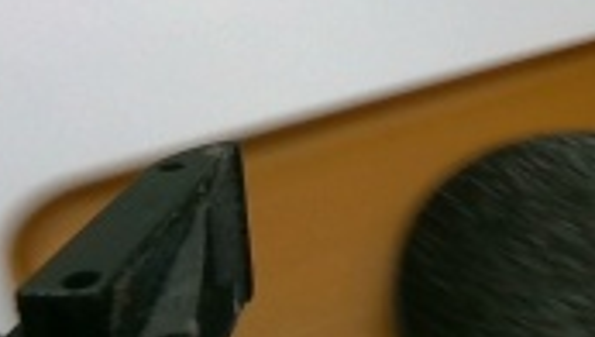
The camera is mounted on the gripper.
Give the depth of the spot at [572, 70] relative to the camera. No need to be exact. 424 millimeters
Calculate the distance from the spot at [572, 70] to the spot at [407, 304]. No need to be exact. 229 millimeters
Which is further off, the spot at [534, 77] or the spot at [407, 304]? The spot at [534, 77]
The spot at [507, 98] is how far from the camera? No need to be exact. 397 millimeters
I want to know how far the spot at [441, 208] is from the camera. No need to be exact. 297 millimeters
